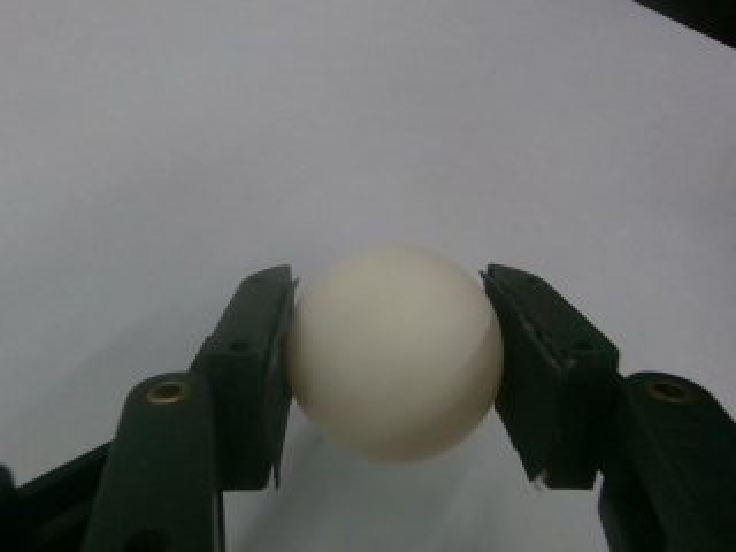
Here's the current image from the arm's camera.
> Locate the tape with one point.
Not in view
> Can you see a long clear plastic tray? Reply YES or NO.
NO
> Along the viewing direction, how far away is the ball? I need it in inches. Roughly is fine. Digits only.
3
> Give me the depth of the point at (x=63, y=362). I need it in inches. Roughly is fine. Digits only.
5
